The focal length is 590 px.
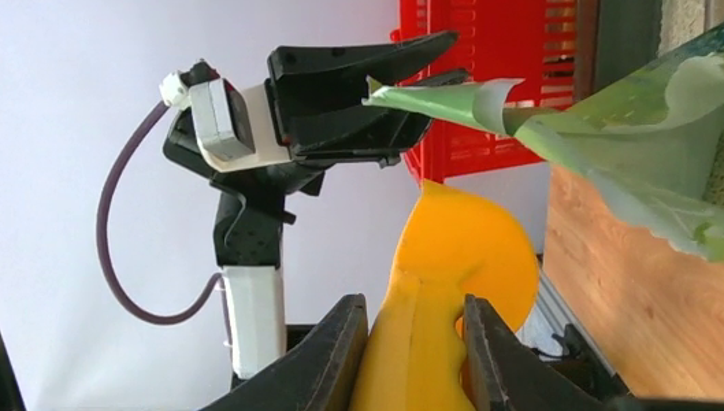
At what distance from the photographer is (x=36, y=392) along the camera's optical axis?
3.571ft

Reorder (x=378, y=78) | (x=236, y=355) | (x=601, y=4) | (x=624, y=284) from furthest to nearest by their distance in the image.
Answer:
(x=624, y=284) → (x=236, y=355) → (x=601, y=4) → (x=378, y=78)

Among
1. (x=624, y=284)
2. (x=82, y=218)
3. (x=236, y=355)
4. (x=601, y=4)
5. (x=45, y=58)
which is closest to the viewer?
(x=601, y=4)

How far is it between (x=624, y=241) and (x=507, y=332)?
63.6 cm

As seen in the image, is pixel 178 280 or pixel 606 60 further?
pixel 178 280

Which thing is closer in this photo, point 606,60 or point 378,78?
point 378,78

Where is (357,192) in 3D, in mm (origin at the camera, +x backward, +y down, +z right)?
(-991, -21, -4)

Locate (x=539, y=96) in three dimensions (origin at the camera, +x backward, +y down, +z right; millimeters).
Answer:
(-626, -118, 194)

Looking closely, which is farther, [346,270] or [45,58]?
[346,270]

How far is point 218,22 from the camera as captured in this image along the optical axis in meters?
0.893

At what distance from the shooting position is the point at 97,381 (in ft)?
3.570

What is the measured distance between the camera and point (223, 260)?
53.8cm

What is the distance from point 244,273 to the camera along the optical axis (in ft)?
1.816

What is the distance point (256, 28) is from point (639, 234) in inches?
24.07

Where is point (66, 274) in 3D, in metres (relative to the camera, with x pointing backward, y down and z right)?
(-1.016, 0.116, -0.489)

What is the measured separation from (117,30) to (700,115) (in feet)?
2.906

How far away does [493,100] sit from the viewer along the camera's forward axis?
0.233 m

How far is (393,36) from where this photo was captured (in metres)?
0.887

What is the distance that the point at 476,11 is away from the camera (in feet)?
1.940

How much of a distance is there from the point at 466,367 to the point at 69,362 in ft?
3.709

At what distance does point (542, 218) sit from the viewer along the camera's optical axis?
1.017m

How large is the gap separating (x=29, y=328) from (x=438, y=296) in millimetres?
1089

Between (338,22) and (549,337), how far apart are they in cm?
59.6
